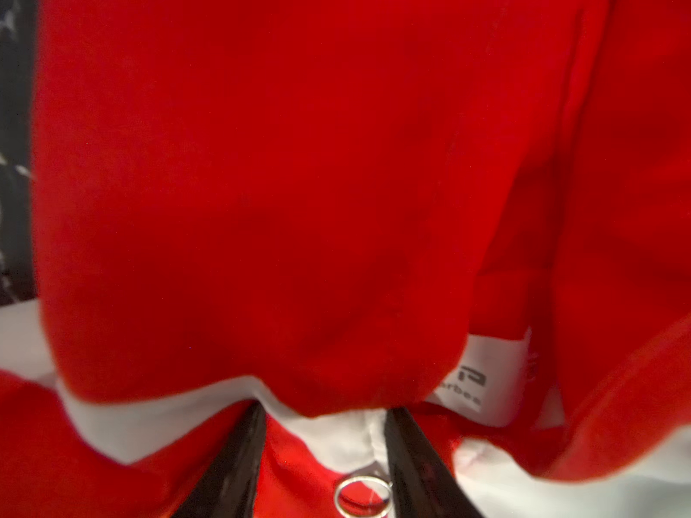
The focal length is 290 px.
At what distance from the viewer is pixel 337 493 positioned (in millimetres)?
90

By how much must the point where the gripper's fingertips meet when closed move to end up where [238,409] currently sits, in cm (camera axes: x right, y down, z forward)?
(-2.3, -1.0, -1.7)

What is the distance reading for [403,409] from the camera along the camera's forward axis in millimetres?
87

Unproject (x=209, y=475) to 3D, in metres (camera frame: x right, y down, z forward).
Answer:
(-0.031, 0.045, 0.064)

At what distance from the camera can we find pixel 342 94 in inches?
2.37

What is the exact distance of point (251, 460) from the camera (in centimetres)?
7.8

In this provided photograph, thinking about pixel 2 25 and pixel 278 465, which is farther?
pixel 278 465

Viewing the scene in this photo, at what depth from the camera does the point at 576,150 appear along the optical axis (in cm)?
6.8

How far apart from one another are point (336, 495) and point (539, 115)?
11.0 centimetres

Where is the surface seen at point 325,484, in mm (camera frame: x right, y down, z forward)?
(-6, 64, 89)

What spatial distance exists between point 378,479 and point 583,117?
0.104 meters

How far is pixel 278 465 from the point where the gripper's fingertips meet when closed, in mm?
19

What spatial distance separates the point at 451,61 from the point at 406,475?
9.1 cm

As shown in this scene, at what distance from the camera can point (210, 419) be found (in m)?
0.074

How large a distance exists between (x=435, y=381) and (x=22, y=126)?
11.3 centimetres

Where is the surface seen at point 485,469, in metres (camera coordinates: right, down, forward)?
(0.042, 0.059, 0.091)

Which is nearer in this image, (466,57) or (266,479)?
(466,57)

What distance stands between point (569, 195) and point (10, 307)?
0.131 meters

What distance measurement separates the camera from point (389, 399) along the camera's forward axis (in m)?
0.079

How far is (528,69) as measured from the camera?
63 millimetres

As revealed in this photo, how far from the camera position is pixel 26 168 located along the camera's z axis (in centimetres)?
5.8

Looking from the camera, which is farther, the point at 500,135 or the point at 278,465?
the point at 278,465

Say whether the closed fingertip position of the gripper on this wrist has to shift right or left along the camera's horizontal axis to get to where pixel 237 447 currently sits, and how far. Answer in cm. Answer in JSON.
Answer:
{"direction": "left", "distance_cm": 2.1}

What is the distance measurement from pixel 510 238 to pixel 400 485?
6.8 cm
